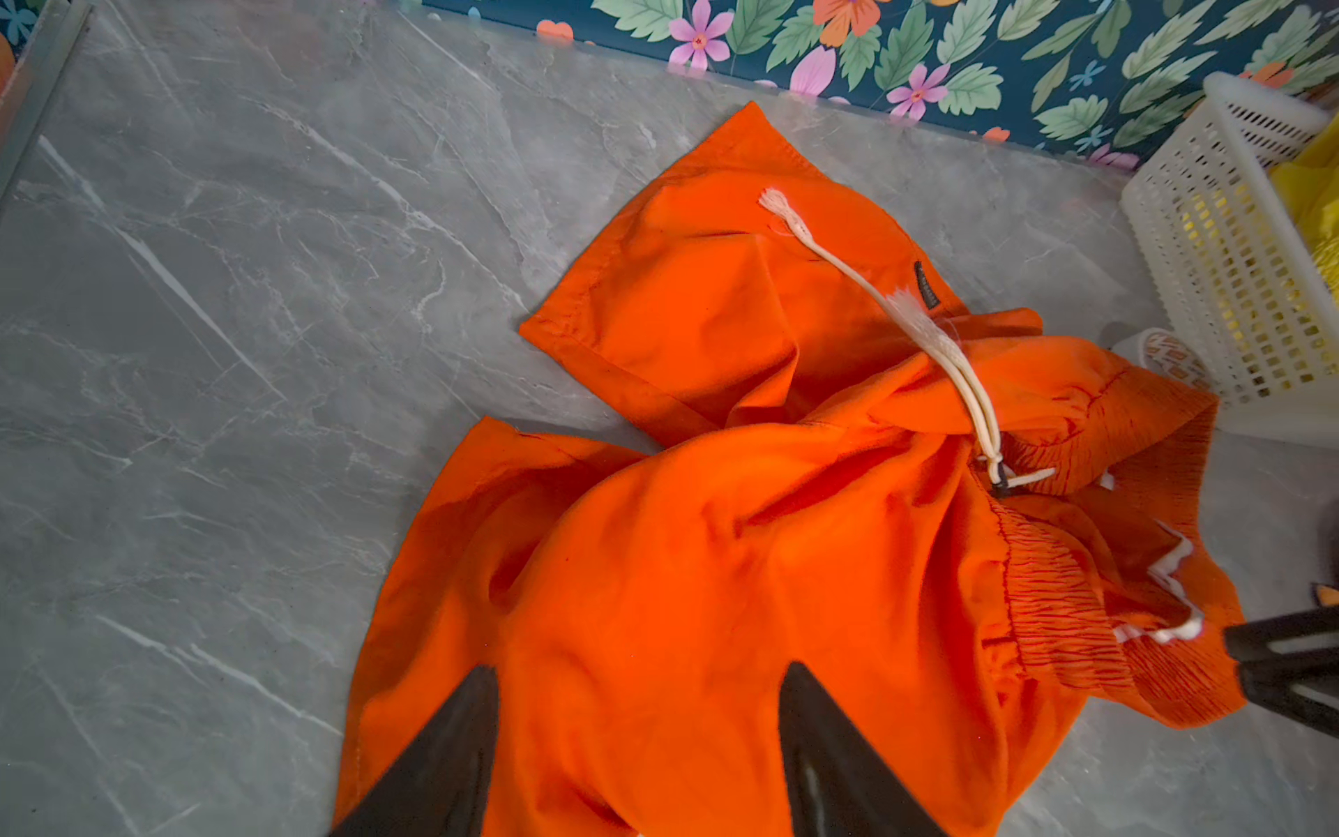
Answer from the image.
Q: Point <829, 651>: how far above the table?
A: 2.7cm
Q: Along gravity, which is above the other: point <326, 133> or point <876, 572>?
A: Point <876, 572>
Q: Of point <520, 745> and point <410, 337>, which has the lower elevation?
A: Point <410, 337>
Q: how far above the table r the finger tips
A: 17.3cm
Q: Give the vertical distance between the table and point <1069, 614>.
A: 5.9cm
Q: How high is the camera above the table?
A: 27.6cm
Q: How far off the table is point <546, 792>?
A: 2.8cm
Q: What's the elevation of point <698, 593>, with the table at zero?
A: 4.3cm
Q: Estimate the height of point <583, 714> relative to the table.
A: 3.6cm
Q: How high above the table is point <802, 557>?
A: 4.0cm
